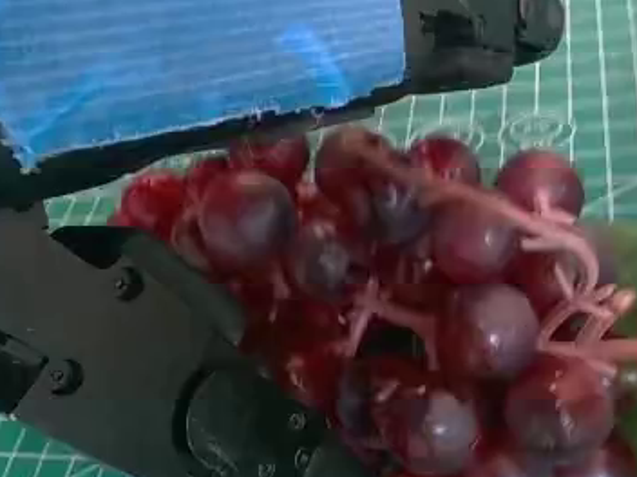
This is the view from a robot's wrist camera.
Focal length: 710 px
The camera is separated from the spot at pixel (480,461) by 11.8 cm.
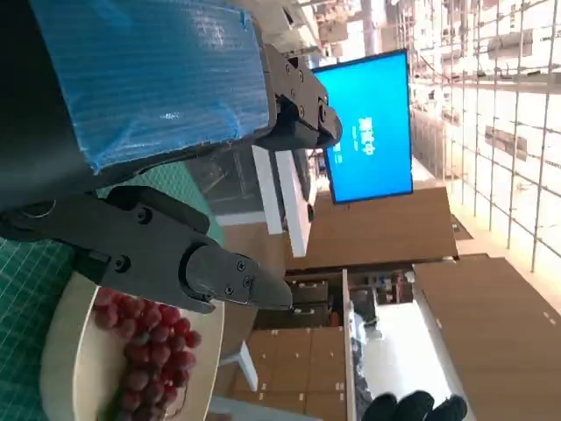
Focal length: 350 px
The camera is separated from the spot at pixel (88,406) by 27.9 cm.
